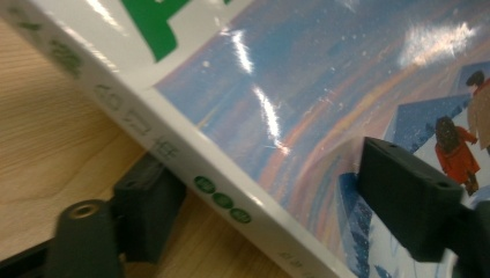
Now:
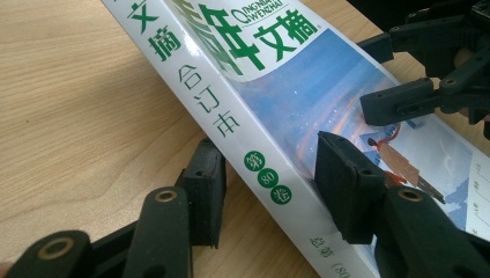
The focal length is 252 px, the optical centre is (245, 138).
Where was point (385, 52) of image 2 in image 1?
hidden
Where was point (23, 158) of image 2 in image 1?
out of view
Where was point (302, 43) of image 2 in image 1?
hidden
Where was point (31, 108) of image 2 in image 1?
out of view
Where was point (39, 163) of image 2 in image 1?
out of view
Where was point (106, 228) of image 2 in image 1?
hidden
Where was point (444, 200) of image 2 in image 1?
hidden
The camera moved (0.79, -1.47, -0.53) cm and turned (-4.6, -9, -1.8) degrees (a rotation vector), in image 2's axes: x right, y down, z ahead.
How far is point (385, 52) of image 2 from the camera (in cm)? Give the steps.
Same point in image 1: hidden, so can't triangulate
Estimated depth ≈ 21.4 cm
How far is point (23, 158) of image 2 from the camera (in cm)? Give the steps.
Same point in image 1: out of view, so can't triangulate
Estimated depth ≈ 10.9 cm
